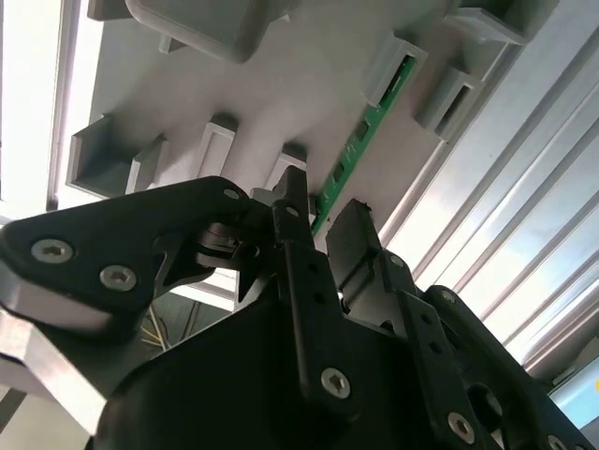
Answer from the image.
Query: Where along the depth axis is the surface at x=167, y=126, counting from the camera?
Result: 23.1 cm
Query: Where along the depth axis is the surface at x=487, y=247, counting from the camera?
Result: 28.3 cm
Query: Where along the depth axis is the surface at x=145, y=260, counting from the camera?
Result: 7.8 cm
Query: Where along the depth axis is the surface at x=104, y=66, counting from the camera?
Result: 21.4 cm
Query: Where along the depth axis is the surface at x=365, y=415, counting from the camera?
Result: 6.9 cm
Query: Where along the depth axis is the surface at x=511, y=82, counting from the camera?
Result: 22.0 cm
Query: is the surface at x=162, y=119 closer than 34 cm to the camera
Result: Yes
Query: Q: distance between the surface at x=511, y=82 and the surface at x=145, y=260?
Result: 23.3 cm
